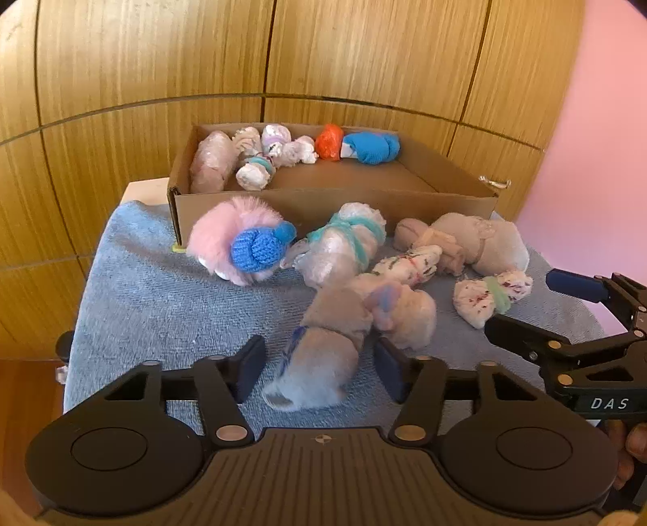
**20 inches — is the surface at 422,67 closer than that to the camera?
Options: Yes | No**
Yes

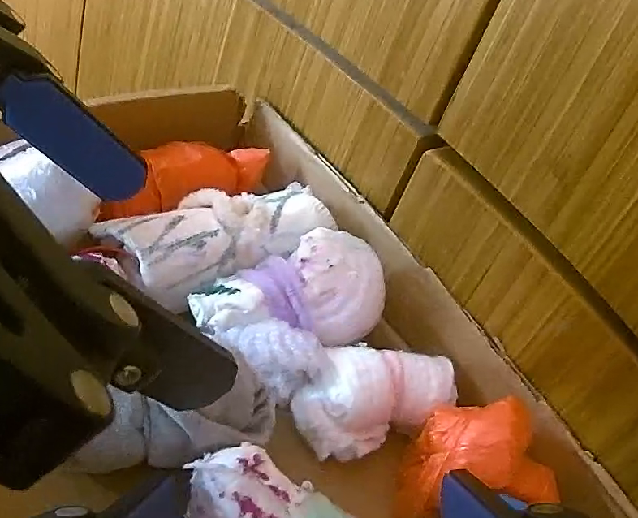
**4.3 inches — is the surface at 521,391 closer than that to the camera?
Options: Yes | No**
No

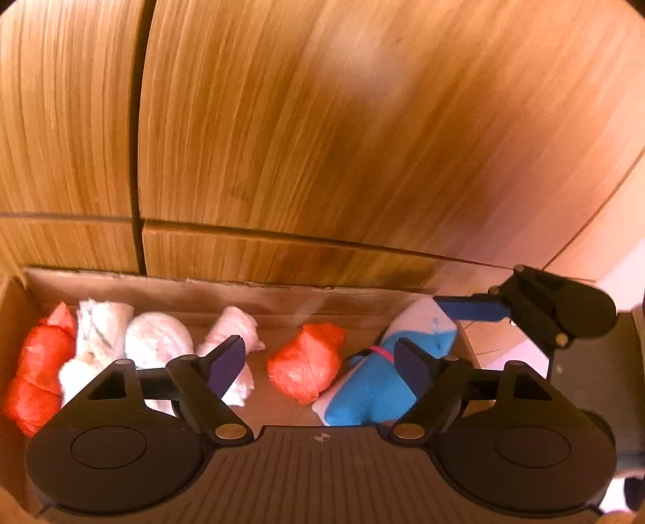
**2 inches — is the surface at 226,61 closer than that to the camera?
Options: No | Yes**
No

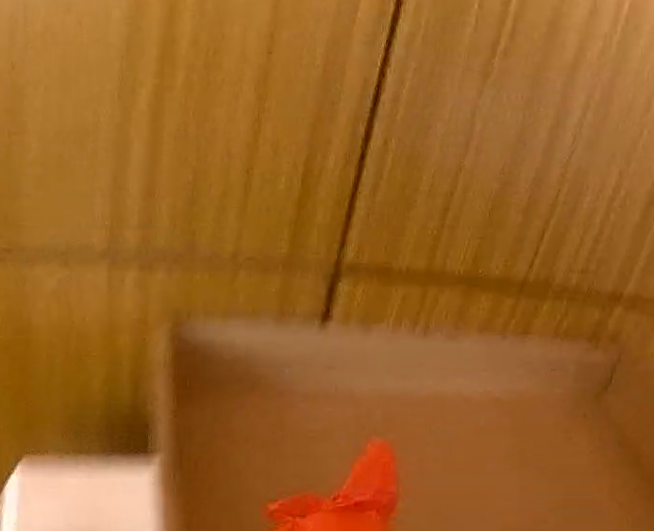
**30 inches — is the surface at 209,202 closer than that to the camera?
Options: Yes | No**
Yes

